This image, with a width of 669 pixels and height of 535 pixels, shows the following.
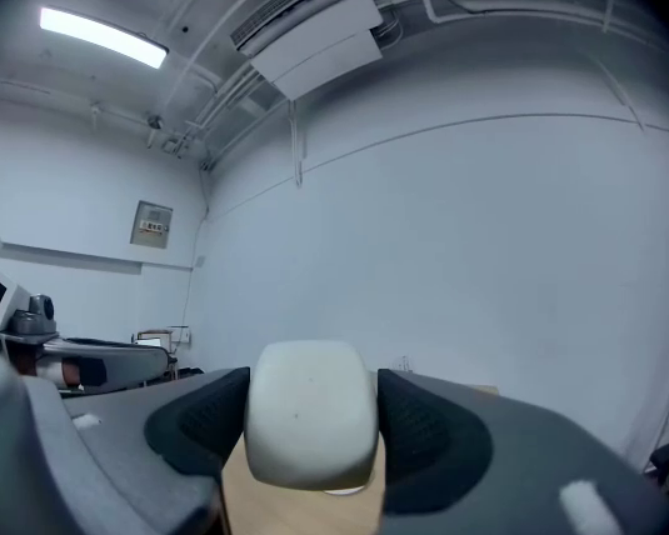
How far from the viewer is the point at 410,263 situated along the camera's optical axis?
879 millimetres

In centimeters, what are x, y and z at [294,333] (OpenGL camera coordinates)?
(-25.2, -41.8, -113.8)

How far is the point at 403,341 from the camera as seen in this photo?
0.833 m

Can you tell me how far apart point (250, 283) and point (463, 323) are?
140.8cm

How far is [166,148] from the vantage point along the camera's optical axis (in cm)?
152.5

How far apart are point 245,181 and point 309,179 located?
0.828 meters

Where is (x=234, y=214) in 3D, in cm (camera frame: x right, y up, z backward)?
(-97.5, 53.8, -169.0)

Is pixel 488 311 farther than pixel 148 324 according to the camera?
No

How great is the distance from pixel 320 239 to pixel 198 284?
169.2 cm

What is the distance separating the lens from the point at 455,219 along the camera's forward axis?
80.2 centimetres

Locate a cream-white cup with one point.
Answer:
[308, 414]

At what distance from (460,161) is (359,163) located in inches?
22.38

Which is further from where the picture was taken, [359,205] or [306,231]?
[306,231]

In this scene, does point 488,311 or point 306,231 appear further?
point 306,231

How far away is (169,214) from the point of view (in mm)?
1662

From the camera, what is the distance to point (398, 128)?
1.000 meters

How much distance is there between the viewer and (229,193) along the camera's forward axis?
5.900ft

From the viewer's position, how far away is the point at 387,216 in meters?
0.967
